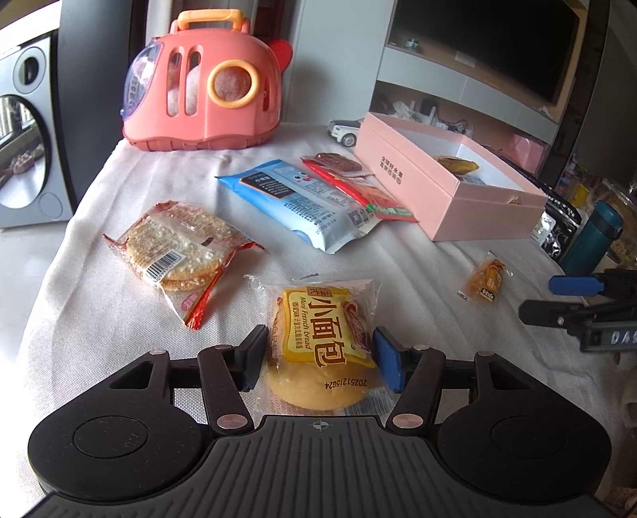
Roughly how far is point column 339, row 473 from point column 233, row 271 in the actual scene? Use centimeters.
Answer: 16.8 cm
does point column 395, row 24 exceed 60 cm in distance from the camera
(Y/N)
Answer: Y
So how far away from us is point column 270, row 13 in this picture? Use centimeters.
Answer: 116.2 cm
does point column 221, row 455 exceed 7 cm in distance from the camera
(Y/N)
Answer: N
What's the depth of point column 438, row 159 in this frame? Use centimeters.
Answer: 34.4 cm
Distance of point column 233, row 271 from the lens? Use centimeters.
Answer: 19.8 cm
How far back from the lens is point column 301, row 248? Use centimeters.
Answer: 22.9 cm
